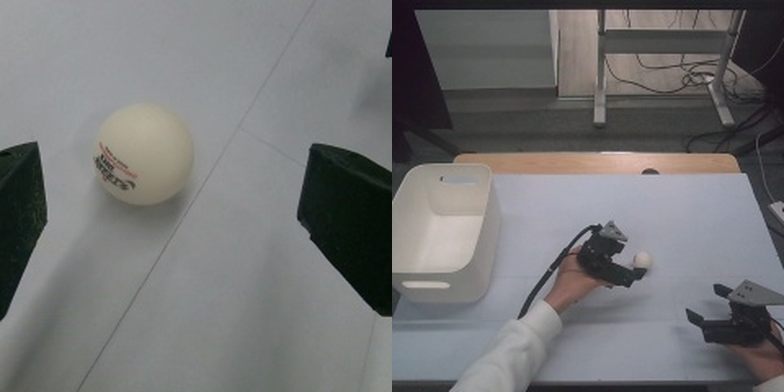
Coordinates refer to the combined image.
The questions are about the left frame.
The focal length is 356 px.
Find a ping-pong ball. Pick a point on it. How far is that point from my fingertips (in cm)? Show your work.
Where the fingertips would meet: pixel (165, 180), depth ≈ 10.8 cm
Ping-pong ball: pixel (144, 152), depth ≈ 12.3 cm
Forward = object depth − fingertip depth = 12.3 − 10.8 = 1.5 cm
Right of the fingertips ≈ -0.7 cm
Down from the fingertips ≈ -1.0 cm
Total distance = √(forward² + right² + down²) = √(1.5² + (-0.7)² + (-1.0)²) = 1.9 cm
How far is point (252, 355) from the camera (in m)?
0.134
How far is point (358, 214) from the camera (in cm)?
8.5
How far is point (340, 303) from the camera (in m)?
0.151
